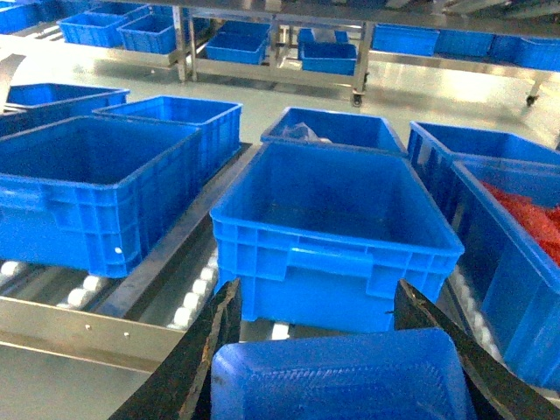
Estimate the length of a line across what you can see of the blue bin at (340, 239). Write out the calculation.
Physical size ≈ 30.6 cm
Edges: (214, 227), (462, 251)
Size in pixels = √((462 - 214)² + (251 - 227)²) = 249 px
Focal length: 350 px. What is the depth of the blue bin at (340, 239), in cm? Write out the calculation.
Distance from the camera = focal length · physical size / size in pixels = 350 · 30.6 / 249 = 43.0 cm
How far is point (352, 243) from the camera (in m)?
0.42
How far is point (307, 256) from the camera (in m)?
0.43
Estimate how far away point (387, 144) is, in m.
1.01
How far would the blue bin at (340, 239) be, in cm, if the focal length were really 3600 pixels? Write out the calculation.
Distance from the camera = focal length · physical size / size in pixels = 3600 · 30.6 / 249 = 442.4 cm
